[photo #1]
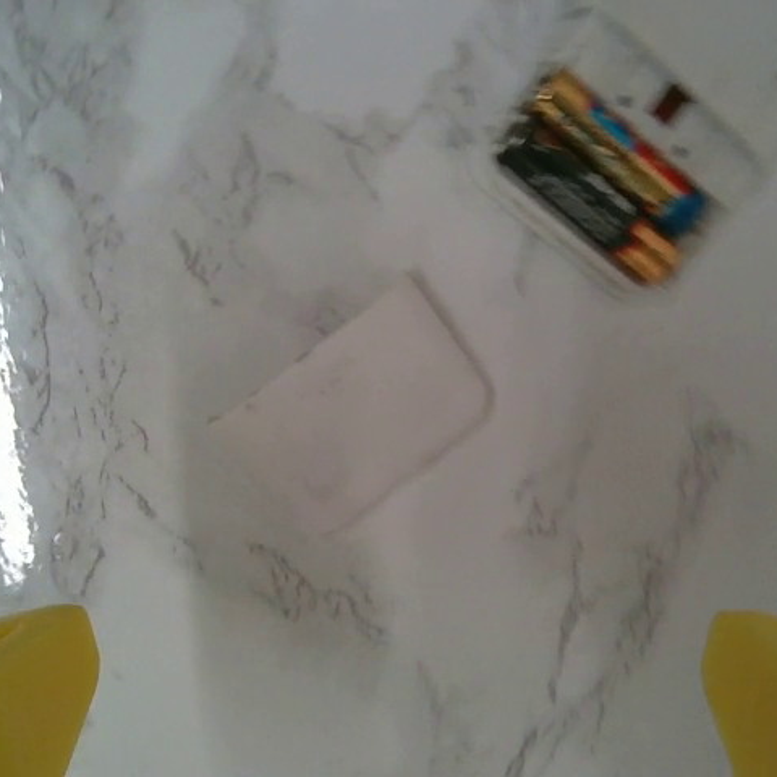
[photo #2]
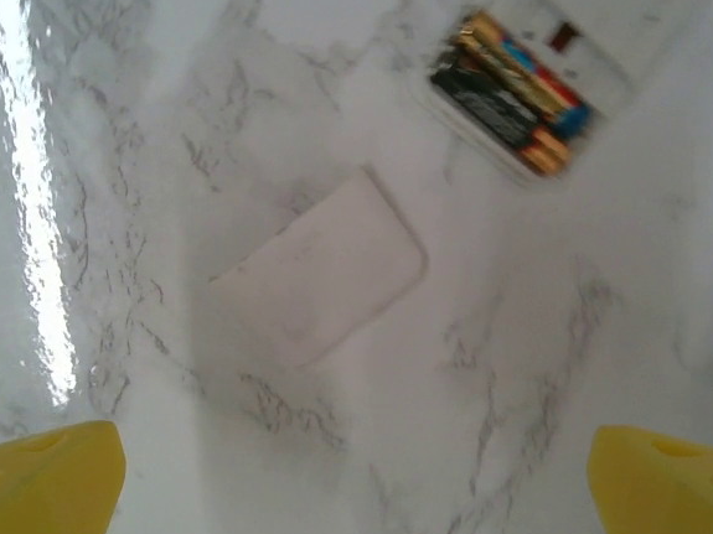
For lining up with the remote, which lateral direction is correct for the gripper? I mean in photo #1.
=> right
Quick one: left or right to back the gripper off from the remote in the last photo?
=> left
